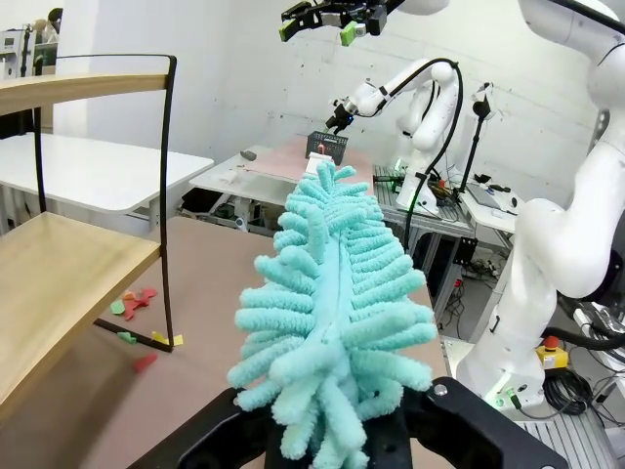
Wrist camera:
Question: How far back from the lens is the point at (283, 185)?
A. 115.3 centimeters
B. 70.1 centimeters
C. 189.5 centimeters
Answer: C

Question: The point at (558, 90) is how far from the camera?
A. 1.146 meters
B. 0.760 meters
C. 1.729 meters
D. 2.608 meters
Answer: D

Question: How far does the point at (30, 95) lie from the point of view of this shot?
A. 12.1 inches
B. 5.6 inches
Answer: B

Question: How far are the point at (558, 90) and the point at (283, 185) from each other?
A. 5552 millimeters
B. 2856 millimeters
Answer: B

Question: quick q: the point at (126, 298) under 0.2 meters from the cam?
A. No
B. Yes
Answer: A

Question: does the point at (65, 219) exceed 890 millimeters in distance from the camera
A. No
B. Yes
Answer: A

